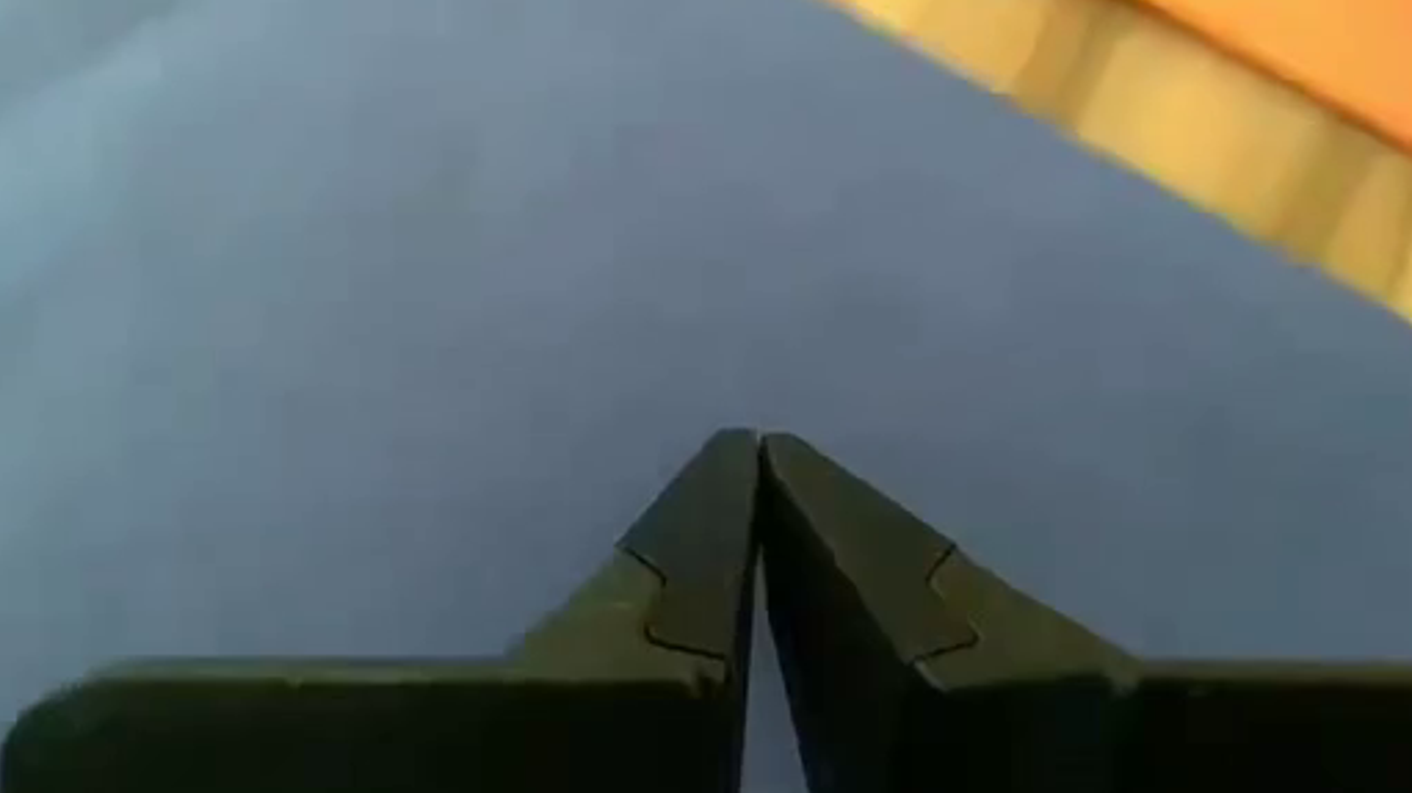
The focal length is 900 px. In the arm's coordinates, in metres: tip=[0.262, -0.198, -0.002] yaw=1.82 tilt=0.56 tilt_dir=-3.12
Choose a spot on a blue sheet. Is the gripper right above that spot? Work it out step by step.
Blue sheet: pixel (327, 230)
Spot straight below the gripper: (733, 479)
Error right in the image ≈ -0.053 m
Error up in the image ≈ 0.032 m
Image right, in the arm's axes = (cos(yaw), sin(yaw)) = (cos(1.82), sin(1.82)) = (-0.247, 0.969)
Image up, in the arm's axes = (-sin(yaw), cos(yaw)) = (-0.969, -0.247)
Move = error right * image right + error up * image up = -0.053 * (-0.247, 0.969) + 0.032 * (-0.969, -0.247) = (-0.018, -0.059) m
Goal = tip + move = (0.262, -0.198) + (-0.018, -0.059) = (0.244, -0.257) m
Distance to move = sqrt((-0.018)^2 + (-0.059)^2) = 0.062 m
Lined up (within 0.02 m)? 0.062 >= 0.02, so no
